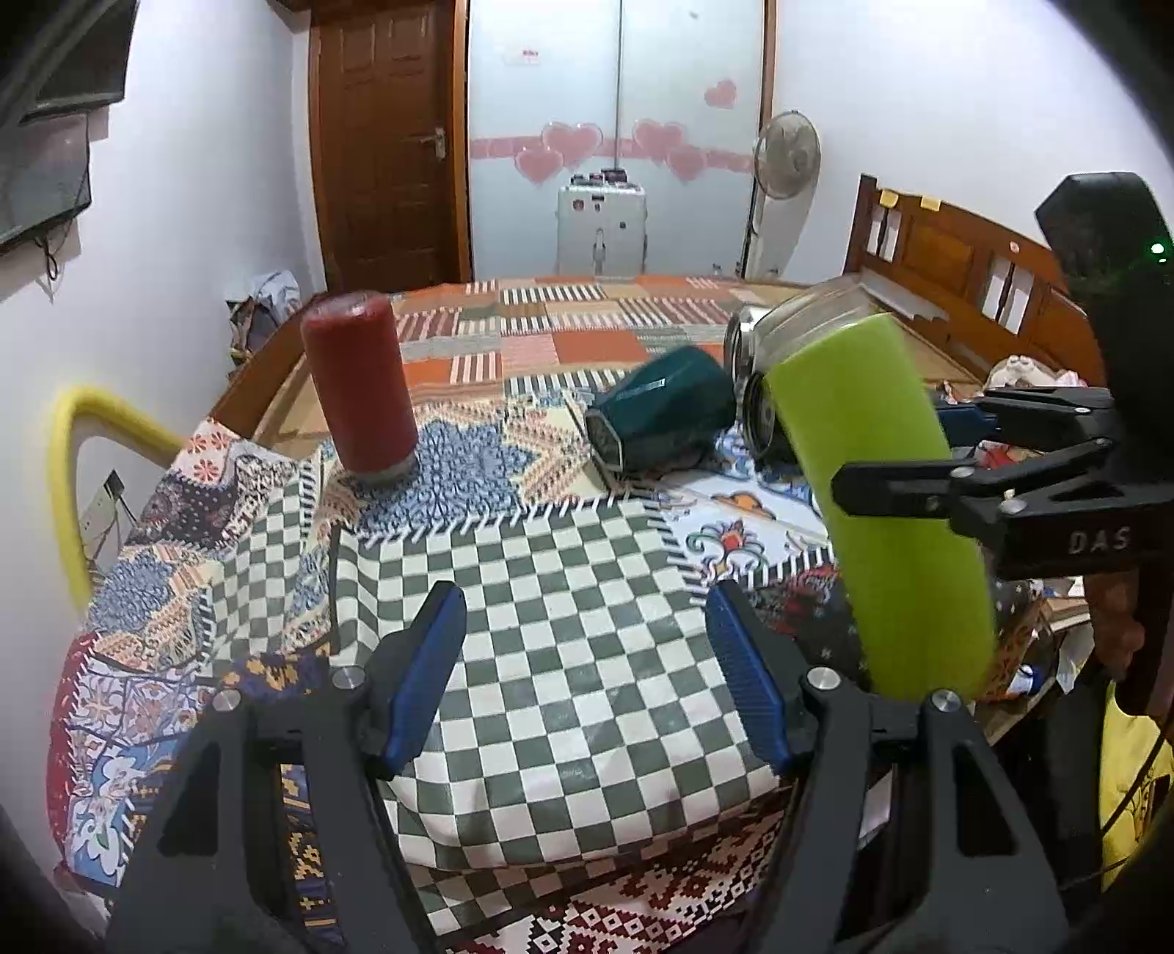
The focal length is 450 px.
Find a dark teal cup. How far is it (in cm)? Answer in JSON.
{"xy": [660, 423], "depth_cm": 27.0}
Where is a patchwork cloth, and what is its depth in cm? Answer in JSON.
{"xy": [513, 351], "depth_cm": 87.6}
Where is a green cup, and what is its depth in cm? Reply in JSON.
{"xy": [911, 587], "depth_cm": 12.4}
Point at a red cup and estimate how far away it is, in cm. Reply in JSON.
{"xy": [358, 389], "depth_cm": 23.6}
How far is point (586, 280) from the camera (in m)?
1.283
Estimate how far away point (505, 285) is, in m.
1.233
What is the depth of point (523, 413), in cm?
36.1
